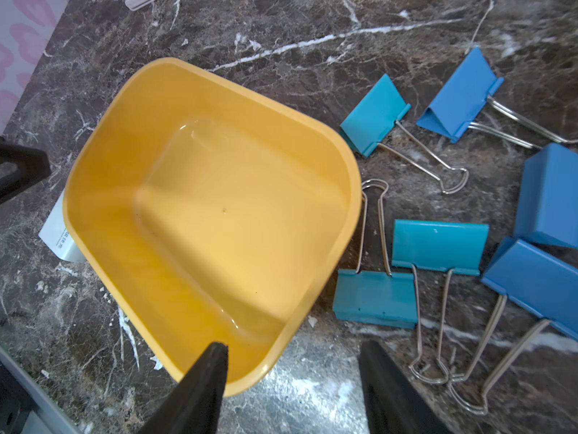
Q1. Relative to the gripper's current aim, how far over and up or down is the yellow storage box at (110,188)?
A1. Left 18.1 cm, up 0.4 cm

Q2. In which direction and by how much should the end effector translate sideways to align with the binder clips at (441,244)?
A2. Right 9.6 cm

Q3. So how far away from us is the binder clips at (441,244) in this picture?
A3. 15.5 cm

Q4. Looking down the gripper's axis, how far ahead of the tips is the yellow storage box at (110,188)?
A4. 16.5 cm

